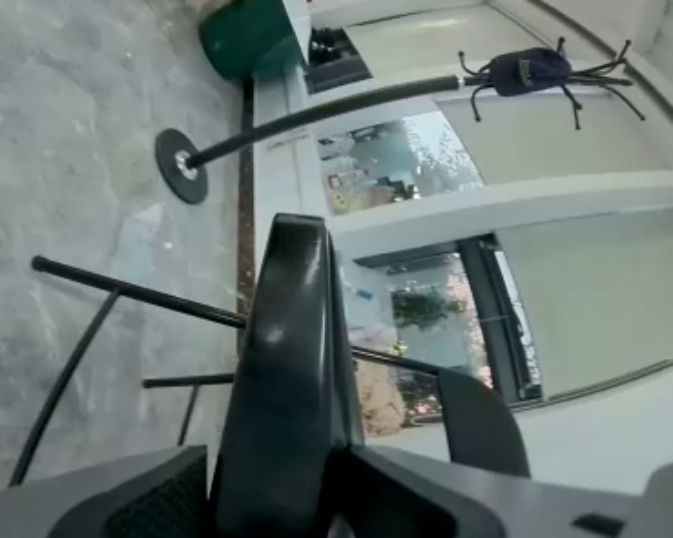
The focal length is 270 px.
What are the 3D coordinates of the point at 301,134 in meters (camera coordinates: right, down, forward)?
(-0.172, -0.762, 1.496)

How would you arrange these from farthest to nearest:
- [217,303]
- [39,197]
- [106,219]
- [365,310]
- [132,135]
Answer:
[365,310] > [217,303] > [132,135] > [106,219] > [39,197]

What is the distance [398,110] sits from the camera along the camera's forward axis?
168.0 centimetres

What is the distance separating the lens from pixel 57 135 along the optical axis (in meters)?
0.423

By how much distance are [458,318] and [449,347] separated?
147 millimetres

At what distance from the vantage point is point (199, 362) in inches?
31.10

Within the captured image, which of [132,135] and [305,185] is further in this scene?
[305,185]

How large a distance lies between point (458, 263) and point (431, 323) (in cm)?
34.5

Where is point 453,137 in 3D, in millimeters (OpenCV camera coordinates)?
(690, -766, 1560)

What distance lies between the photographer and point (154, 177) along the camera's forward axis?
753 mm

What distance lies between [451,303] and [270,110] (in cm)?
157.7

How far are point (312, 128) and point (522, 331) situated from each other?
1.477 meters

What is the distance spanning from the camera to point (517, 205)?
1.098 m

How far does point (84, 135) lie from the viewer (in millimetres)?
506

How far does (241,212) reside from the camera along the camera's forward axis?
1.325 metres

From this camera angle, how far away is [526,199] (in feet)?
3.512

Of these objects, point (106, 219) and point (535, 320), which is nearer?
point (106, 219)

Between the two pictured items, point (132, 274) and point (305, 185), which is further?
point (305, 185)

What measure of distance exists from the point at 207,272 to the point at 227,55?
141.5 centimetres

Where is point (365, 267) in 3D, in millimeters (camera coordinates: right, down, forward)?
(146, -10, 1402)

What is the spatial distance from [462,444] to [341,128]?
6.009 ft

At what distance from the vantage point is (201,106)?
1191 mm

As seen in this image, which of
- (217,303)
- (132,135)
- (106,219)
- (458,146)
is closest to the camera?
(106,219)
